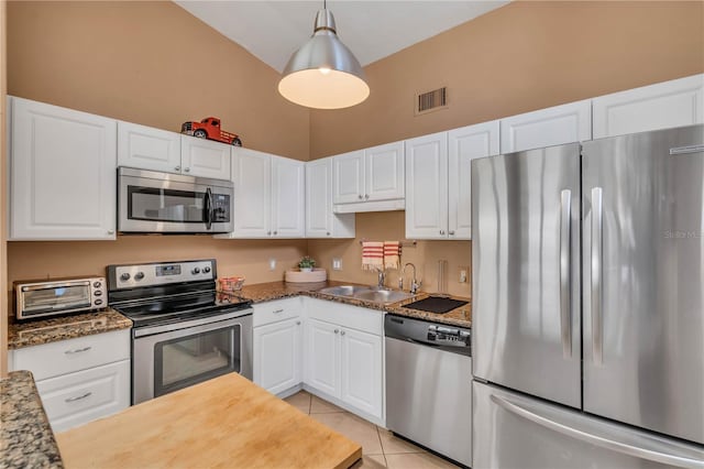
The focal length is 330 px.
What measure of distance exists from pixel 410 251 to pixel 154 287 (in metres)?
2.12

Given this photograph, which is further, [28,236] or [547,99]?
[547,99]

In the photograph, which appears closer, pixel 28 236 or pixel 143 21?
pixel 28 236

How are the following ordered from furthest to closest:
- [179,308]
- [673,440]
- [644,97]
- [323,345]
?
1. [323,345]
2. [179,308]
3. [644,97]
4. [673,440]

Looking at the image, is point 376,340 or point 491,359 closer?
point 491,359

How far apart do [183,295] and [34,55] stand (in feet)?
6.15

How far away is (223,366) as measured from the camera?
7.80 feet

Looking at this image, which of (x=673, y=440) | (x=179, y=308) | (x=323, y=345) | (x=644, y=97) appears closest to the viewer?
(x=673, y=440)

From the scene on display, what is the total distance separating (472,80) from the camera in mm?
2691

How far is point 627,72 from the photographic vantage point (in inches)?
80.9

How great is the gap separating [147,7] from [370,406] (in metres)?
3.54

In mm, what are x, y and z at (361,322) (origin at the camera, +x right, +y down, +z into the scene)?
(70, 651, 2453)

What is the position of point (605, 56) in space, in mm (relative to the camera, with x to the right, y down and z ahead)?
(1638, -1148, 2129)

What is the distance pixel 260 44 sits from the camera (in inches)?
128

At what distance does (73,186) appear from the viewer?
1.98m

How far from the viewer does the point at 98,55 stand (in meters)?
2.38

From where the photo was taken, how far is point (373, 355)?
2.39m

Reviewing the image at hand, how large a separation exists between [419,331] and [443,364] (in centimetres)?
23

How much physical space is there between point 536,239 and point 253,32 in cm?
305

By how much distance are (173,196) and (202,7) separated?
5.67ft

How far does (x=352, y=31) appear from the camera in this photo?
9.69ft

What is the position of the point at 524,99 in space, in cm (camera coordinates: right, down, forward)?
(128, -100, 244)

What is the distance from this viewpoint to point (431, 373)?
2.06m
